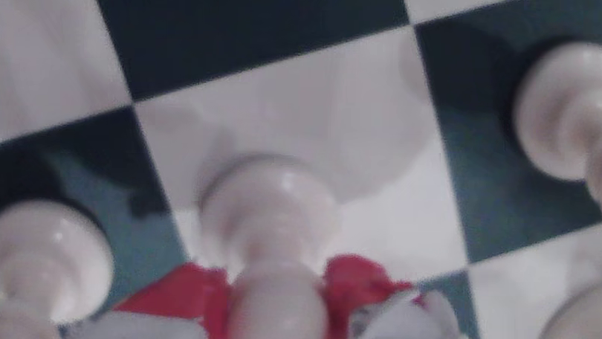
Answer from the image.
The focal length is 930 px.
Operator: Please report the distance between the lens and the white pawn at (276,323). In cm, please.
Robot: around 10.1 cm
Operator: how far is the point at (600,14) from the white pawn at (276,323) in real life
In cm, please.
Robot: around 5.9 cm
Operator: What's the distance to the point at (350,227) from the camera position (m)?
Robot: around 0.126 m
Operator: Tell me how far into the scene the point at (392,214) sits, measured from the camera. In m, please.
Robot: around 0.126 m
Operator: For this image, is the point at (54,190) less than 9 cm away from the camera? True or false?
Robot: false
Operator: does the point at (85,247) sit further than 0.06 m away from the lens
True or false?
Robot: true
